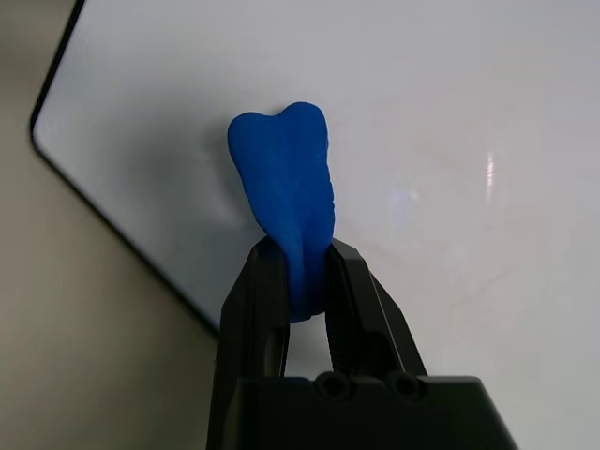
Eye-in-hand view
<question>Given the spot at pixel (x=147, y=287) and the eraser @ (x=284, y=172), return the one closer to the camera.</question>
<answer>eraser @ (x=284, y=172)</answer>
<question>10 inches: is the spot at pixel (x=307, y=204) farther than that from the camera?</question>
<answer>no</answer>
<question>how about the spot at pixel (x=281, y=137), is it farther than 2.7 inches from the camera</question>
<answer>yes</answer>
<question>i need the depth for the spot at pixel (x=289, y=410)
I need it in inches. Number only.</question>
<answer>2.4</answer>
